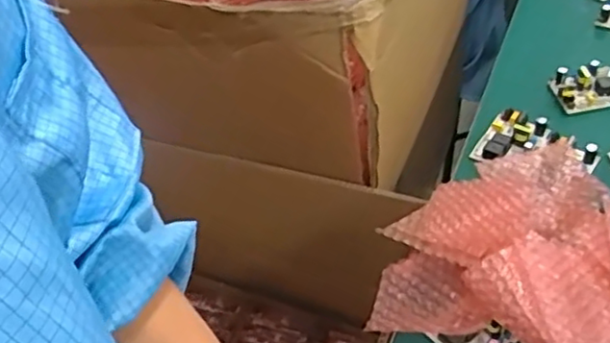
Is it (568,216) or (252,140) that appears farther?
(252,140)

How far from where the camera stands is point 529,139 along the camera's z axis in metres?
0.74

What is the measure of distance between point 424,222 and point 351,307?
0.33 m

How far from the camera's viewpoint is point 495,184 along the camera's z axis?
0.64 metres

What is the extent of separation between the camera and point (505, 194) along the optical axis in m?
0.61

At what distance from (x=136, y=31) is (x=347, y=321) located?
49.4 centimetres

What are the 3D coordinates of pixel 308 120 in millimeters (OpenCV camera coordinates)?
(4, -55, 705)

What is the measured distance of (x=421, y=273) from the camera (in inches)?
24.47

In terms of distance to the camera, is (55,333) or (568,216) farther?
(568,216)

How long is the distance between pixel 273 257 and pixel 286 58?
35.6 centimetres

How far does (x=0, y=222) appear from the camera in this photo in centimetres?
18.5

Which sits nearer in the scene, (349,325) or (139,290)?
(139,290)

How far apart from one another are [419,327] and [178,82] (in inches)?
14.81

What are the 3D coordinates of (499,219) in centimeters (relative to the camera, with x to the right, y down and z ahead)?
(17.4, 4.3, 57.9)

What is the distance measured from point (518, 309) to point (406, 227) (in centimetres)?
14.1

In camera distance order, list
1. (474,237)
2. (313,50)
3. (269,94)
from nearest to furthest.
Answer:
1. (474,237)
2. (313,50)
3. (269,94)

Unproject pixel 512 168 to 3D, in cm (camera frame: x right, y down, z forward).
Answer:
(22.2, -0.3, 69.2)

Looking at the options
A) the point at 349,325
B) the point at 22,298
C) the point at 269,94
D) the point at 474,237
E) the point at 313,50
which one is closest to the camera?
the point at 22,298

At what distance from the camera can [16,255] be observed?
0.19 metres

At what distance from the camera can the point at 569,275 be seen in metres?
0.54

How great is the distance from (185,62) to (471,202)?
337 mm

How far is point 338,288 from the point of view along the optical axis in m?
0.90

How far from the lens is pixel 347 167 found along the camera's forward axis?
73.0 cm
